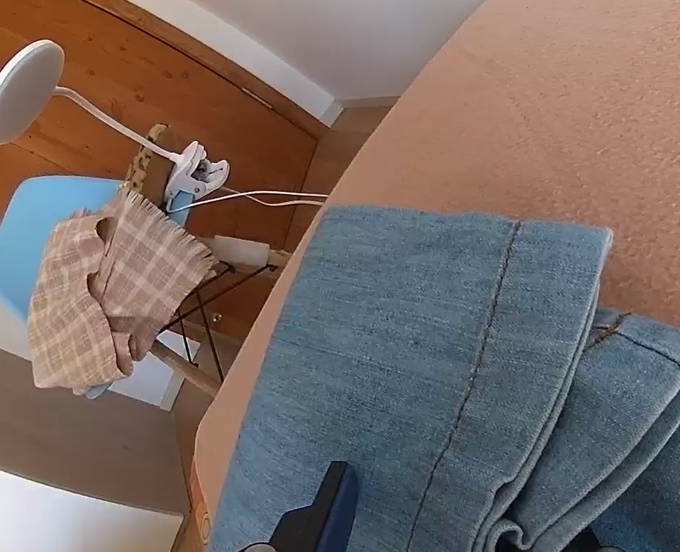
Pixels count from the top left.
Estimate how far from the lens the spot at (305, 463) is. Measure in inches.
4.9 inches
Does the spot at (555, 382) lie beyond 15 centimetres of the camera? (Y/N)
N
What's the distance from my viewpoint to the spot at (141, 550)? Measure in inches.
42.8 inches
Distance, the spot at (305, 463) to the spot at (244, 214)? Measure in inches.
46.1 inches
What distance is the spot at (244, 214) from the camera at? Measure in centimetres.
123.9 centimetres
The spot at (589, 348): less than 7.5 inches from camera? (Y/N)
Y
